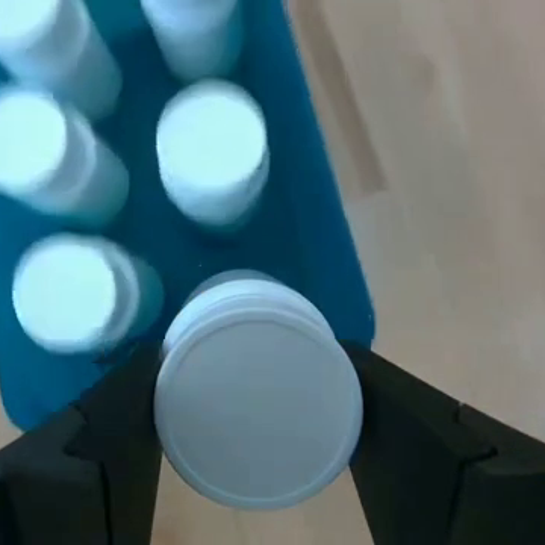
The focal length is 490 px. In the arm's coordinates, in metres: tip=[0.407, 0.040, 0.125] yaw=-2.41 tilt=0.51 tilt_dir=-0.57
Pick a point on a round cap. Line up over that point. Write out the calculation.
Round cap: pixel (256, 394)
Going straight down, the gripper lands at: (250, 363)
Error right in the image ≈ 0.002 m
Error up in the image ≈ -0.005 m
Image right, in the arm's axes = (cos(yaw), sin(yaw)) = (cos(-2.41), sin(-2.41)) = (-0.744, -0.668)
Image up, in the arm's axes = (-sin(yaw), cos(yaw)) = (0.668, -0.744)
Move = error right × image right + error up × image up = 0.002 × (-0.744, -0.668) + (-0.005) × (0.668, -0.744) = (-0.005, 0.002) m
Goal = tip + move = (0.407, 0.040) + (-0.005, 0.002) = (0.402, 0.042) m
Length of the move = √((-0.005)² + 0.002²) = 0.005 m
Lined up before moving (within 0.02 m)? 0.005 < 0.02, so yes
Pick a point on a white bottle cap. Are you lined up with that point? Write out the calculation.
White bottle cap: pixel (212, 141)
Going straight down, the gripper lands at: (250, 363)
Error right in the image ≈ -0.013 m
Error up in the image ≈ 0.068 m
Image right, in the arm's axes = (cos(yaw), sin(yaw)) = (cos(-2.41), sin(-2.41)) = (-0.744, -0.668)
Image up, in the arm's axes = (-sin(yaw), cos(yaw)) = (0.668, -0.744)
Move = error right × image right + error up × image up = -0.013 × (-0.744, -0.668) + 0.068 × (0.668, -0.744) = (0.055, -0.042) m
Goal = tip + move = (0.407, 0.040) + (0.055, -0.042) = (0.462, -0.002) m
Length of the move = √(0.055² + (-0.042)²) = 0.069 m
Lined up (within 0.02 m)? 0.069 ≥ 0.02, so no
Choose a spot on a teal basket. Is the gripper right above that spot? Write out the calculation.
Teal basket: pixel (294, 244)
Going straight down, the gripper lands at: (250, 363)
Error right in the image ≈ 0.014 m
Error up in the image ≈ 0.050 m
Image right, in the arm's axes = (cos(yaw), sin(yaw)) = (cos(-2.41), sin(-2.41)) = (-0.744, -0.668)
Image up, in the arm's axes = (-sin(yaw), cos(yaw)) = (0.668, -0.744)
Move = error right × image right + error up × image up = 0.014 × (-0.744, -0.668) + 0.050 × (0.668, -0.744) = (0.023, -0.047) m
Goal = tip + move = (0.407, 0.040) + (0.023, -0.047) = (0.430, -0.007) m
Length of the move = √(0.023² + (-0.047)²) = 0.052 m
Lined up (within 0.02 m)? 0.052 ≥ 0.02, so no
